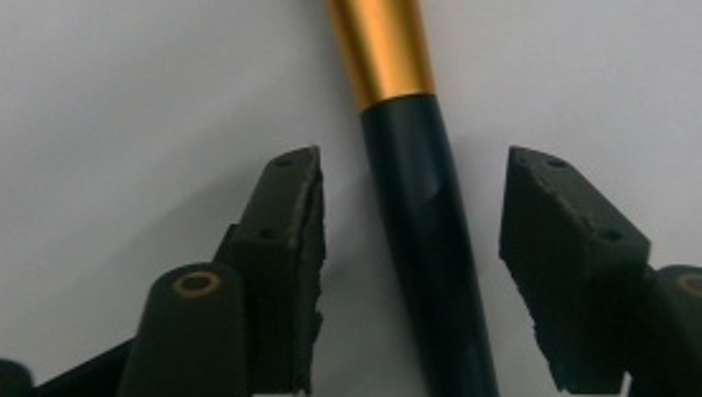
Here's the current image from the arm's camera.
The segment joining the spot at pixel column 560, row 283 and the dark handle at column 426, row 222 has a length of 0.032 metres.
The depth of the dark handle at column 426, row 222 is 0.104 metres.
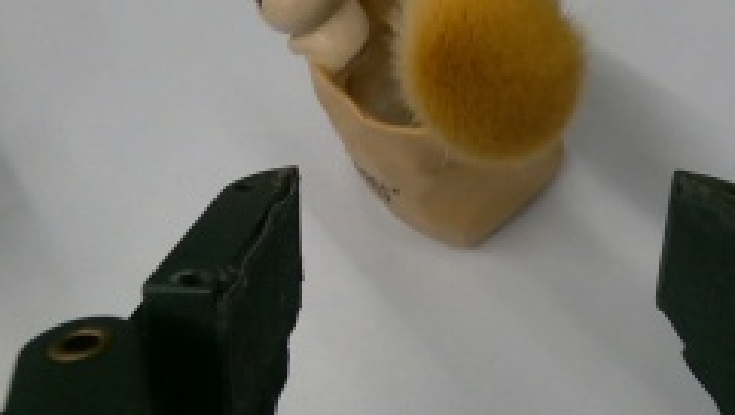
The segment joining the spot at pixel column 690, row 196 and the cup at column 443, row 178 has a length of 0.110 metres.
The depth of the cup at column 443, row 178 is 0.197 metres.
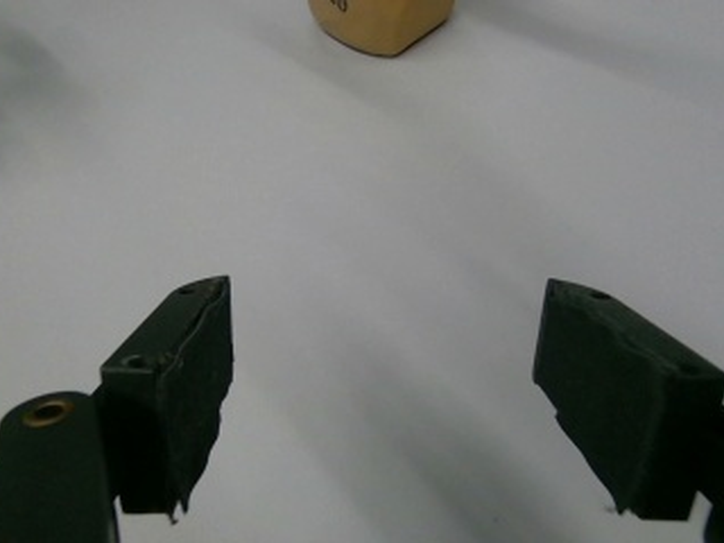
The segment joining the mortar at column 378, row 26 and the spot at pixel column 483, row 412 has a length of 0.195 metres.
The depth of the mortar at column 378, row 26 is 0.251 metres.
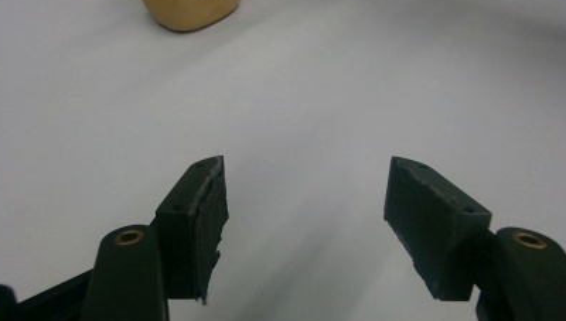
The segment joining the cup at column 191, row 9 and the spot at pixel column 215, row 33 has a length of 0.027 metres.
The depth of the cup at column 191, row 9 is 0.243 metres.
